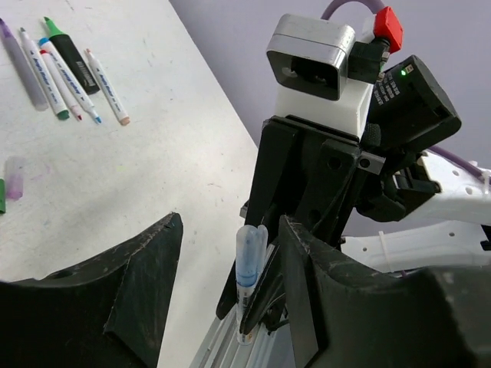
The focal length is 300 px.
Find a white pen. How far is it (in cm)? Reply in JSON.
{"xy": [110, 92], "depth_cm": 40.6}
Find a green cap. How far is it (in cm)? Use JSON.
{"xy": [54, 30], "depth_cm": 36.3}
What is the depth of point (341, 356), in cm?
6.1
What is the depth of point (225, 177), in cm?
56.9
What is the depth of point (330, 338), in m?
0.063
